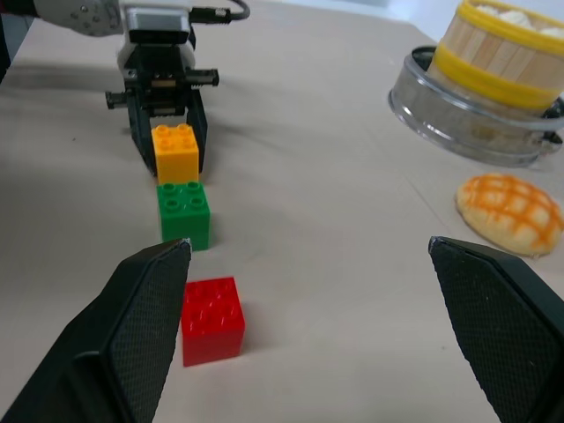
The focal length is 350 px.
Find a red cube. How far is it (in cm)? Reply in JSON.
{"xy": [212, 317], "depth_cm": 16.6}
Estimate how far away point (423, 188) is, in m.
0.35
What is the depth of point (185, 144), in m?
0.25
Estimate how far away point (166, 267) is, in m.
0.08
